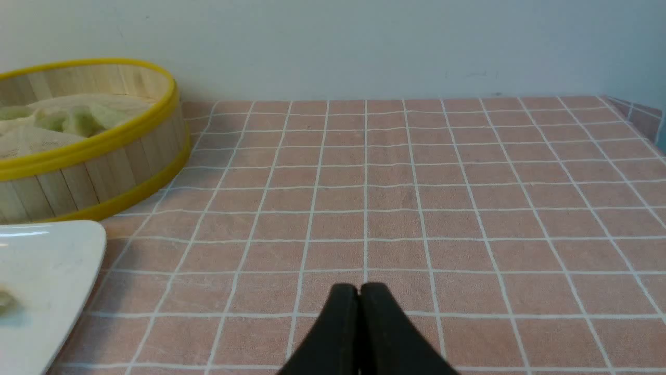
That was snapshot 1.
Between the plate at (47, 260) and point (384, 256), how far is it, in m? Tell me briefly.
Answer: 0.260 metres
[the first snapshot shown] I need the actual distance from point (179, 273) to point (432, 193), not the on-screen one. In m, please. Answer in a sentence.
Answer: That's roughly 0.225 metres.
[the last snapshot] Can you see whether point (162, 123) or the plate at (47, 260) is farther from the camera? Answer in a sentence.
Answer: Point (162, 123) is further.
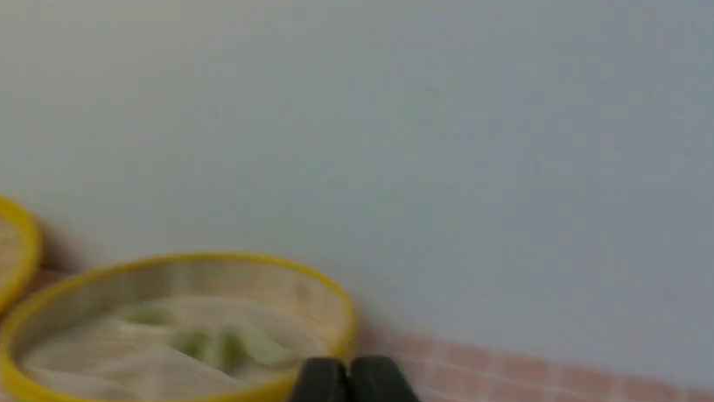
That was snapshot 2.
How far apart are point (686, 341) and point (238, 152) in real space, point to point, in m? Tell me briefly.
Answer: Somewhere around 0.406 metres.
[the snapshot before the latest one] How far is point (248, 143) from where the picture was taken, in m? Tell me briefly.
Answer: About 0.526 metres from the camera.
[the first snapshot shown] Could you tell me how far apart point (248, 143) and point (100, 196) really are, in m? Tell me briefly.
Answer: About 0.166 metres apart.
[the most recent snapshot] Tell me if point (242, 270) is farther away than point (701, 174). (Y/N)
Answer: Y
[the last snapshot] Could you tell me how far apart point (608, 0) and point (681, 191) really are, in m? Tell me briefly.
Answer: About 0.152 metres, straight-line.
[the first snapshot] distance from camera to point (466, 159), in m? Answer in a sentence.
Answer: I'd estimate 0.477 metres.
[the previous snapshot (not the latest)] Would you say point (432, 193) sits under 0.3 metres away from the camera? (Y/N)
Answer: N
